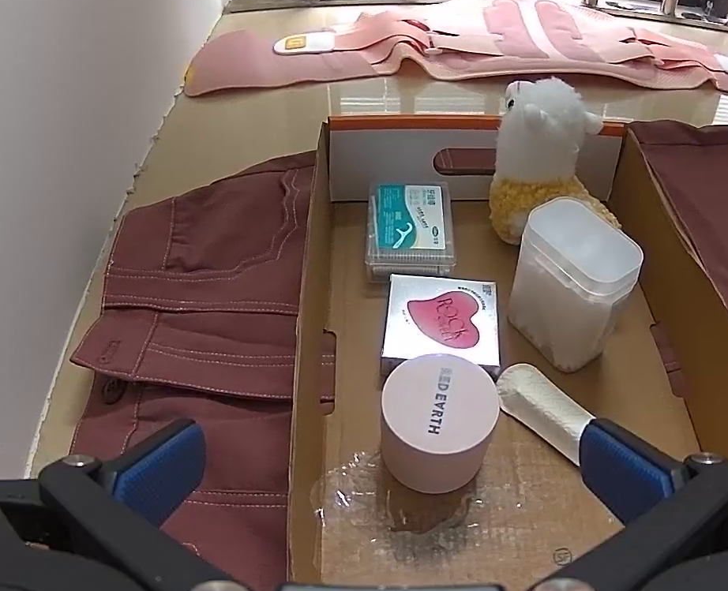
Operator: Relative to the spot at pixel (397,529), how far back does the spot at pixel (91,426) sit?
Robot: How much farther the spot at pixel (91,426) is than the spot at pixel (397,529) from the camera: 4.4 cm.
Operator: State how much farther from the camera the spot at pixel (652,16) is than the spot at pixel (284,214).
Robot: Subtracting the depth of the spot at pixel (284,214) from that of the spot at pixel (652,16) gives 30.6 cm.
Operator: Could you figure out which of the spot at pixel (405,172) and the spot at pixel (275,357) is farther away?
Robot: As for the spot at pixel (405,172) and the spot at pixel (275,357), the farther away is the spot at pixel (405,172).
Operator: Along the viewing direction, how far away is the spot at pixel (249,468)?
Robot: The photo places the spot at pixel (249,468) at a depth of 29.8 cm.
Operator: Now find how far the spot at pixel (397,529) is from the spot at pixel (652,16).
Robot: The distance from the spot at pixel (652,16) to the spot at pixel (397,529) is 80.9 cm.
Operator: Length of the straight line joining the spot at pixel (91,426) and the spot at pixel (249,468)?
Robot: Going straight from the spot at pixel (91,426) to the spot at pixel (249,468) covers 10.6 cm.
